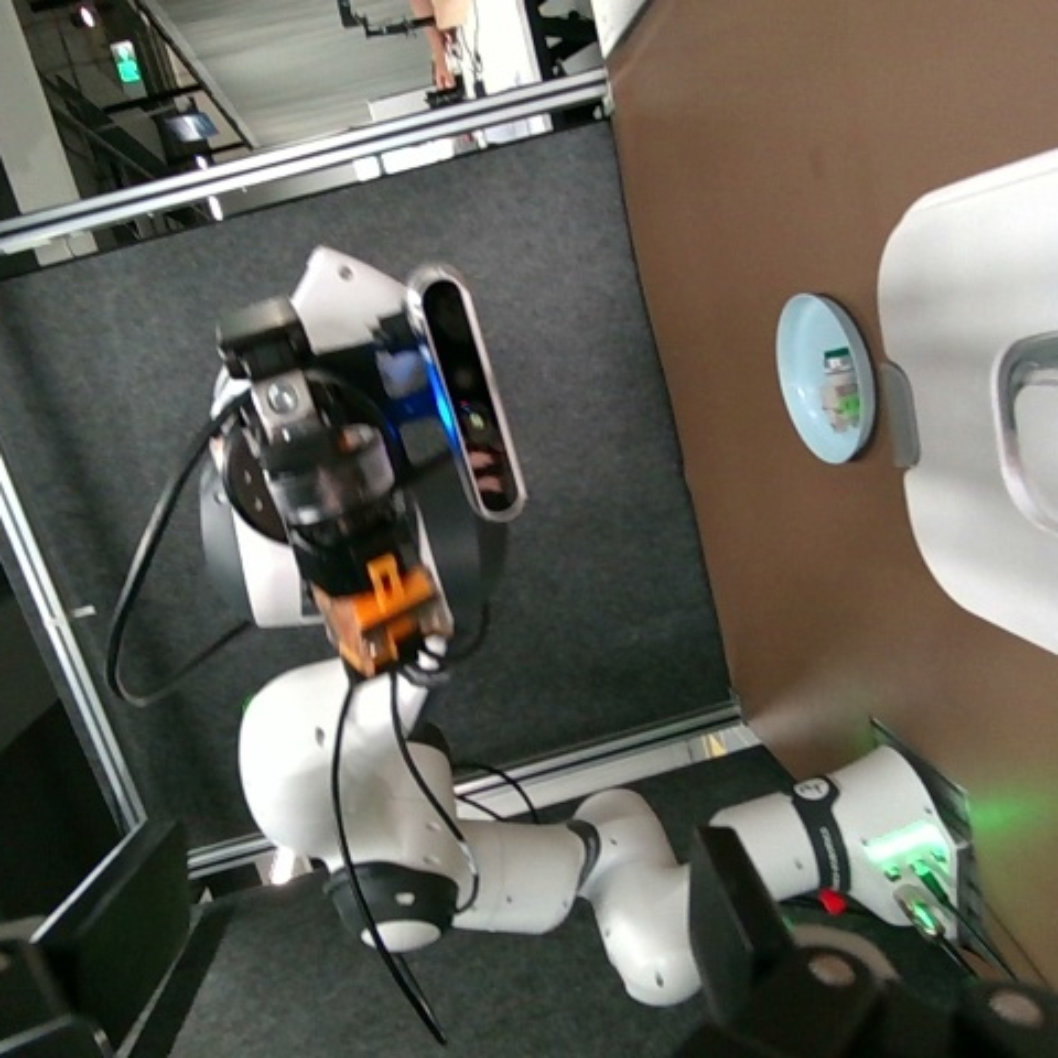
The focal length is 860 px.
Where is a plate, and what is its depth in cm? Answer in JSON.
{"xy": [823, 362], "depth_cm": 89.1}
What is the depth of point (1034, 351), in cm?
38.3
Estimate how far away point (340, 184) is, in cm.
150.6
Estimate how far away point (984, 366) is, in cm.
42.0
